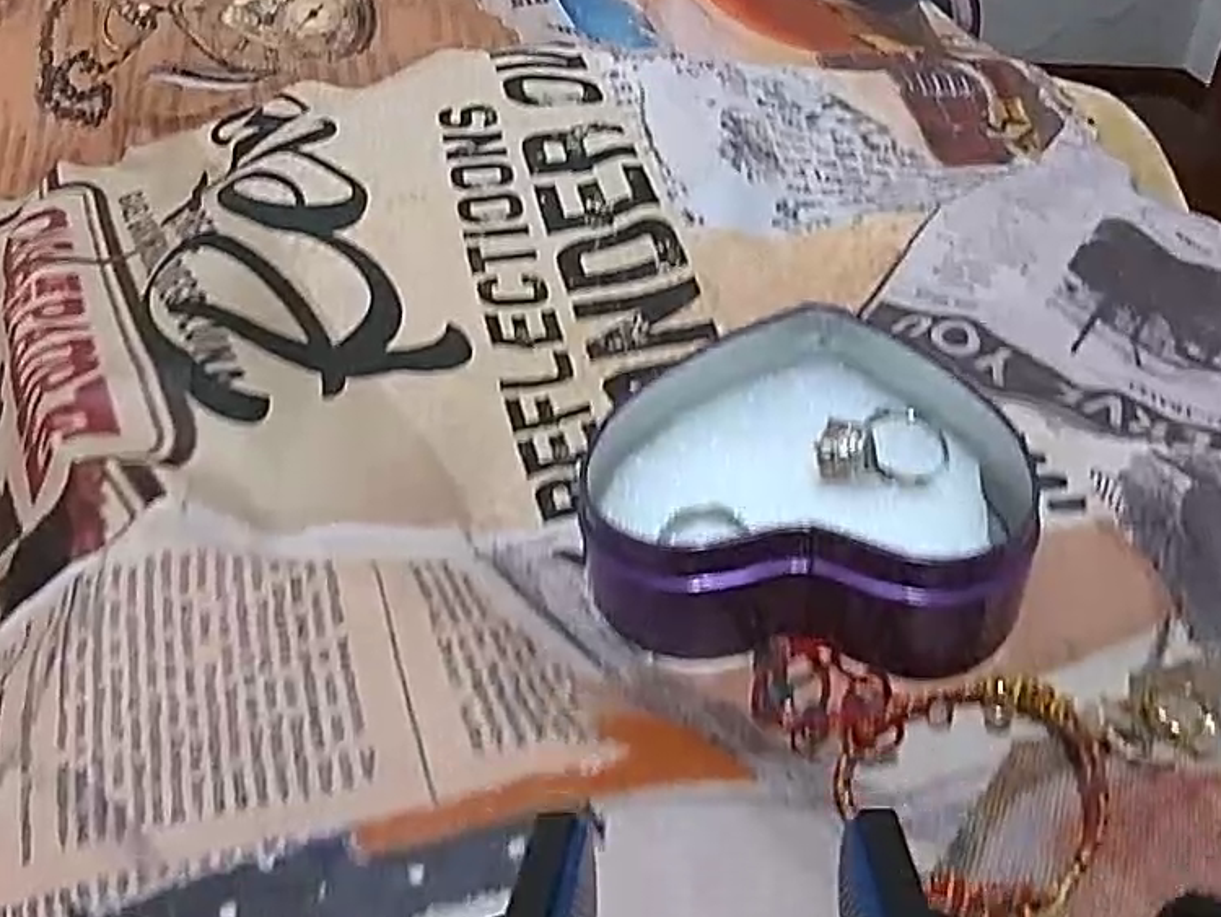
If the heart-shaped purple tin at [818, 583] were nudged away from the picture's centre line, which way would it travel, right or left?
(A) right
(B) left

A

If this photo were mirrored left to right, would the part of the heart-shaped purple tin at [818, 583] end up on the left half?
(A) yes
(B) no

A

